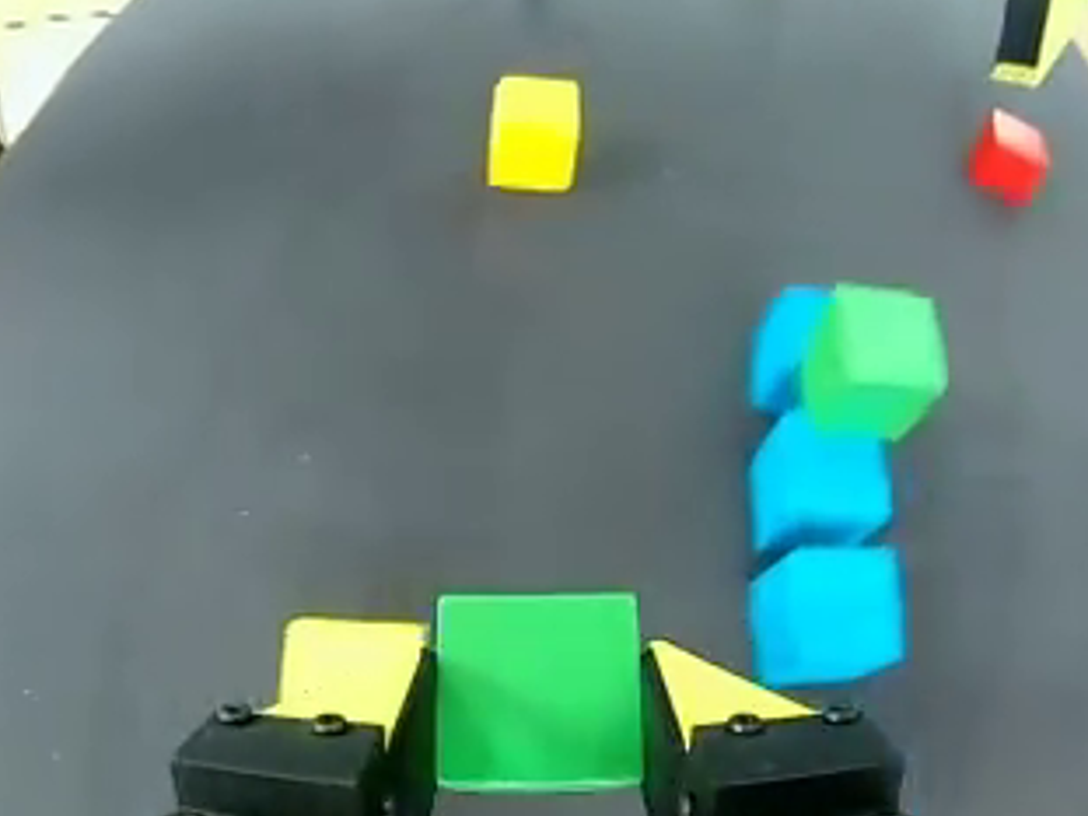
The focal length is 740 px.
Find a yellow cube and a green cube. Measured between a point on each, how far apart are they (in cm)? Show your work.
Yellow cube: at (537, 110), depth ≈ 25.6 cm
Green cube: at (537, 674), depth ≈ 9.9 cm
Gap in the image plane ≈ 14.0 cm
Depth gap = 25.6 − 9.9 = 15.7 cm
Distance = √(gap in the image plane² + depth gap²) = √(14.0² + 15.7²) = 21.0 cm
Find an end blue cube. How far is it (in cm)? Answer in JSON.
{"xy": [827, 604], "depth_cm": 16.9}
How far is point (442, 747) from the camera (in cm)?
9.3
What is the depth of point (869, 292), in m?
0.186
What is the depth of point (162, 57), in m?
0.309
